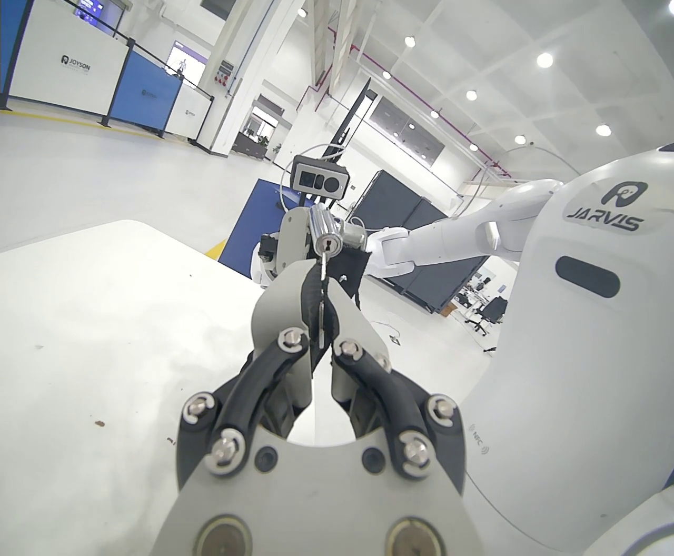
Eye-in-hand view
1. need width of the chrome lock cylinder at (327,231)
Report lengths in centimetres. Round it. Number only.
2
